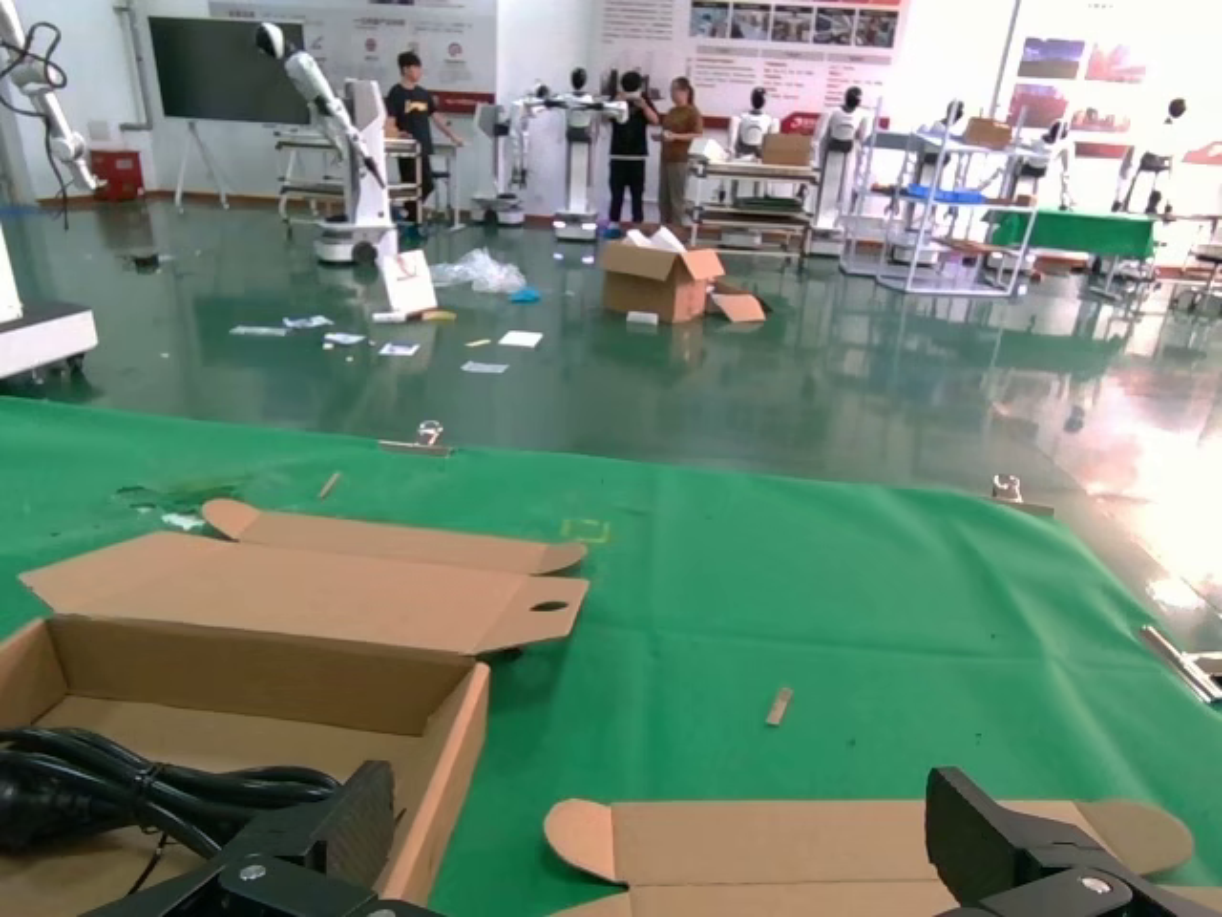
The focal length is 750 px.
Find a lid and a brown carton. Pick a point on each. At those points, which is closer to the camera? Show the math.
Lid: pixel (243, 524), depth ~ 59.5 cm
Brown carton: pixel (655, 281), depth ~ 415.1 cm
Depths: 59.5 < 415.1
Closer to the camera: lid
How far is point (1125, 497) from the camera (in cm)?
252.3
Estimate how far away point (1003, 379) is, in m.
3.620
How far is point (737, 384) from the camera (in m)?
3.366
